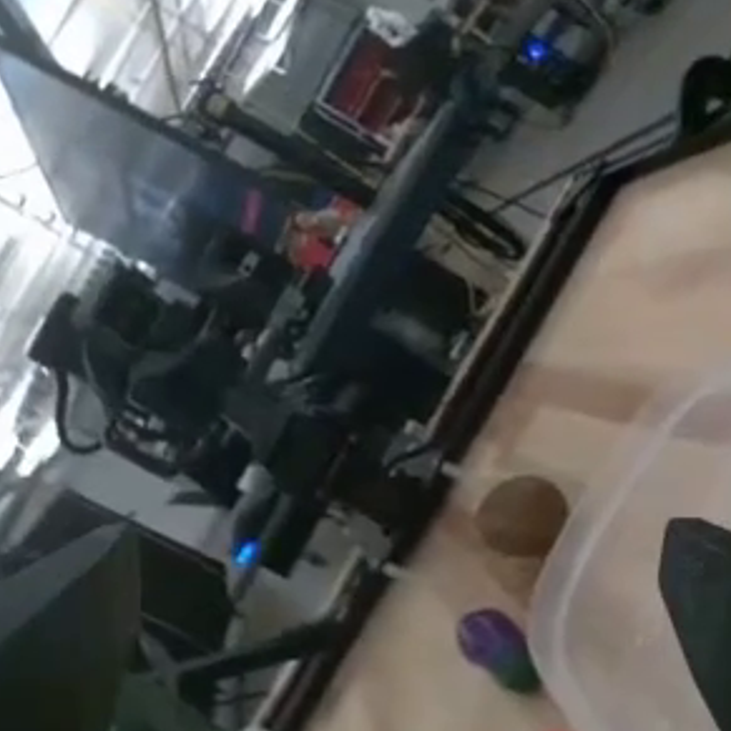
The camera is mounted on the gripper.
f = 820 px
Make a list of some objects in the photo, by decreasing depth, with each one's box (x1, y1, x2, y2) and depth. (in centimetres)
1. brown round toy: [475, 475, 570, 603], 50.6 cm
2. purple toy eggplant: [457, 608, 540, 693], 46.9 cm

